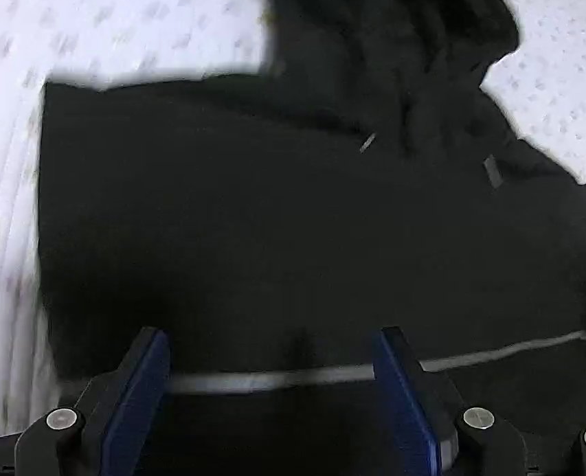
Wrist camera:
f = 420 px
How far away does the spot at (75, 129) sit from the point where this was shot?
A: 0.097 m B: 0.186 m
B: 0.186 m
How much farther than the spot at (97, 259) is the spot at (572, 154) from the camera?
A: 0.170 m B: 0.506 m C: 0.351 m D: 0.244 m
D: 0.244 m
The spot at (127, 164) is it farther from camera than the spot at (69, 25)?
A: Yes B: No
B: No
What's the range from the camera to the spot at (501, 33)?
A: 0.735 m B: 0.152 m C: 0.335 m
C: 0.335 m
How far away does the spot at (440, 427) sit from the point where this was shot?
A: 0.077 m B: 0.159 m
A: 0.077 m
